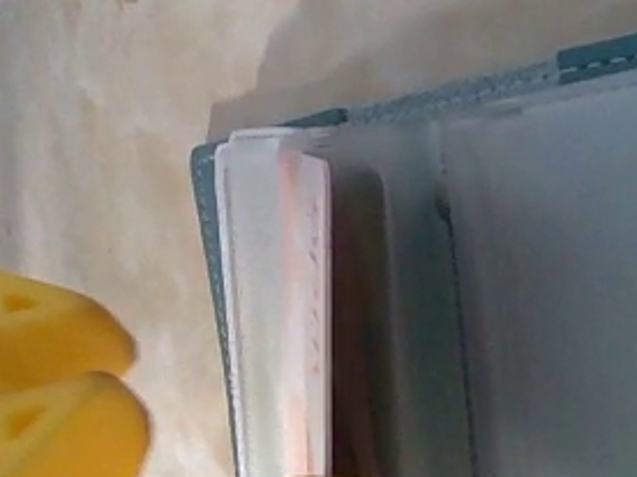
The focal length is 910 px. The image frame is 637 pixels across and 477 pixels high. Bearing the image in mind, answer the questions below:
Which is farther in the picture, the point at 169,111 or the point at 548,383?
the point at 169,111

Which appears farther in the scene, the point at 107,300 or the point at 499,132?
the point at 107,300

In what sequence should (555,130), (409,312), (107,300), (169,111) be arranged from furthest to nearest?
(107,300) > (169,111) > (409,312) > (555,130)

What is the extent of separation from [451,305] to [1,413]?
2.51 inches

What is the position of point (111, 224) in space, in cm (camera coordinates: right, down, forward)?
(-5.3, -0.4, 23.5)

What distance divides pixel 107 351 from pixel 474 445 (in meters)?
0.063

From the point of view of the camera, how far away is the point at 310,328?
137 millimetres

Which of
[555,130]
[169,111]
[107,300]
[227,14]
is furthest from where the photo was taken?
[107,300]

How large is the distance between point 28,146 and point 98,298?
2.40 inches

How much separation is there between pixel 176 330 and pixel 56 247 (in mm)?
81

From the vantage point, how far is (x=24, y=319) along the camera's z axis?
0.142 m

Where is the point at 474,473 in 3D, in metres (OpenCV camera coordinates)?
(0.020, 0.030, 0.118)

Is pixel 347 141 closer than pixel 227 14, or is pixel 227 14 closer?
pixel 347 141

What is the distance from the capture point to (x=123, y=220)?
9.01 inches

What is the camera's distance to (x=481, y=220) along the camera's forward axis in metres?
0.110

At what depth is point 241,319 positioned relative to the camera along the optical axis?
0.161 m

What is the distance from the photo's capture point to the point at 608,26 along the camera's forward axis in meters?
0.100

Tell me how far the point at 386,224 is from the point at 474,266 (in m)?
0.014

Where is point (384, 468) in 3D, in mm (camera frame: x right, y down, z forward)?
(9, 33, 131)

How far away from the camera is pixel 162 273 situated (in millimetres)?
214

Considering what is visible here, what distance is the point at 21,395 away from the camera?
13.0 cm

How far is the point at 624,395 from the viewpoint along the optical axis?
0.097 m

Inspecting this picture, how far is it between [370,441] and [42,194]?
0.179m
